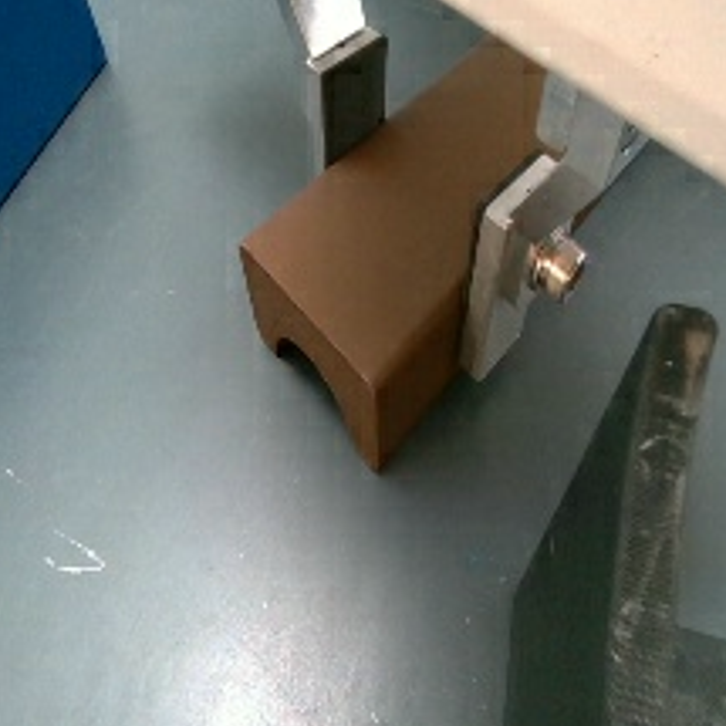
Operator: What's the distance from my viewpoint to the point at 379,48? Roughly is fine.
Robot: ~14 centimeters
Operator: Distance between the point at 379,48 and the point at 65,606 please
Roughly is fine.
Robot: ~13 centimeters
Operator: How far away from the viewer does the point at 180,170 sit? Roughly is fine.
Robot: ~19 centimeters
